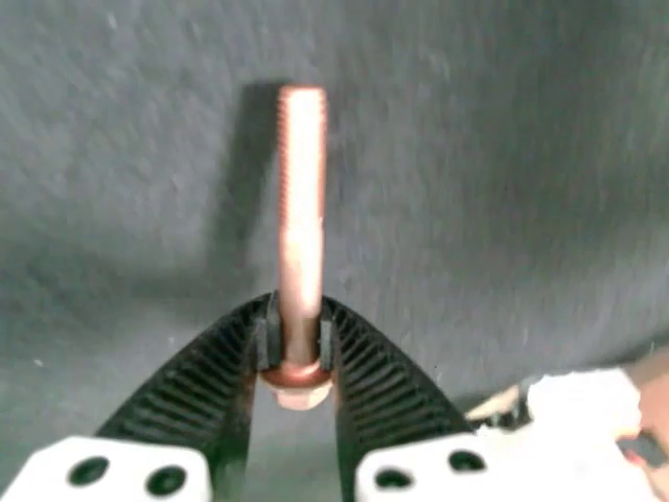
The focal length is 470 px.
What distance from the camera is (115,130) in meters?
0.091

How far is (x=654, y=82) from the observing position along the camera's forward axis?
4.55 inches

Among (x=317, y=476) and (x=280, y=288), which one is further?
(x=317, y=476)

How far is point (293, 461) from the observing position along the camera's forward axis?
0.237 metres

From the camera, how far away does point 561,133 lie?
0.120m

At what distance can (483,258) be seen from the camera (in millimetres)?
149

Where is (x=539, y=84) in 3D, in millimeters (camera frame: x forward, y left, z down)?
(108, -48, -36)

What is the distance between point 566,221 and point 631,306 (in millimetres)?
87

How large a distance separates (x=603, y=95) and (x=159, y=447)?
0.401 feet

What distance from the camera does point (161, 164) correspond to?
3.87 inches

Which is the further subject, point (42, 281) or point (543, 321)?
point (543, 321)

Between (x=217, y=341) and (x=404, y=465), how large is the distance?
0.050m

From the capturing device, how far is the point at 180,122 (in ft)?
0.304

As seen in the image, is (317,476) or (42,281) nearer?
(42,281)

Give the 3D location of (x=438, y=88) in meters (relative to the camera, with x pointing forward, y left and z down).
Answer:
(0.101, -0.024, -0.033)

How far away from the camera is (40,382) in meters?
0.142

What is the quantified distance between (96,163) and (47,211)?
17mm
